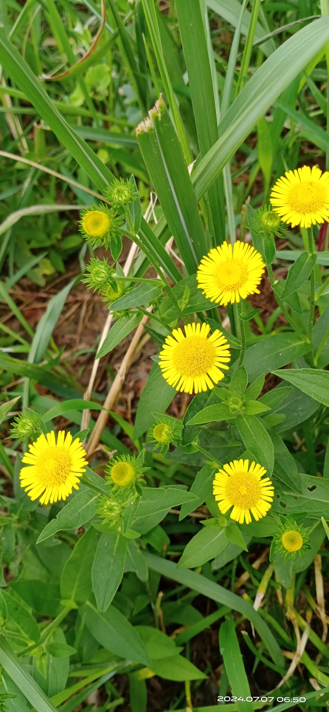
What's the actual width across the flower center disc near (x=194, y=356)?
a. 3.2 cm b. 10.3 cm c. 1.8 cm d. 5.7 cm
c
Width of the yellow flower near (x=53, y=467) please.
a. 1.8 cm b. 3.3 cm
b
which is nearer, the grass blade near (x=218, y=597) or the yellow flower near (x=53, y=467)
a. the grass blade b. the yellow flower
b
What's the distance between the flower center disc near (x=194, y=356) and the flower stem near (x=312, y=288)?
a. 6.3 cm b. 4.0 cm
a
